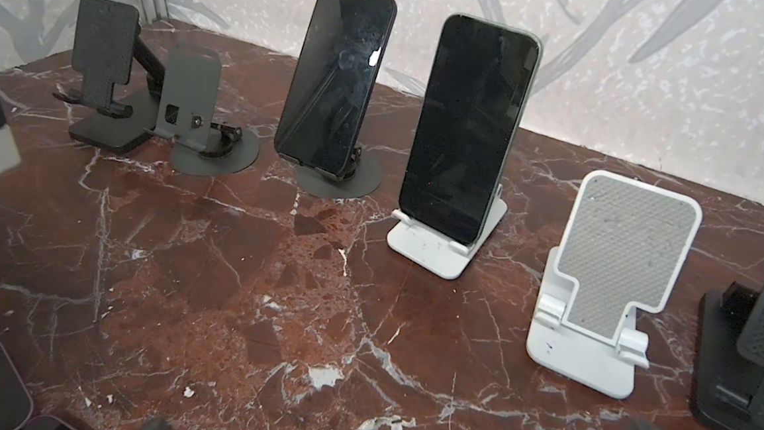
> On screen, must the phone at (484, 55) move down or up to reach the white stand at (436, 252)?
down
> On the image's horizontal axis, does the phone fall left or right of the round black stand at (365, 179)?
right
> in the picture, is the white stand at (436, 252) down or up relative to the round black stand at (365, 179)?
down
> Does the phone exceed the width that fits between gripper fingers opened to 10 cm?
Nope
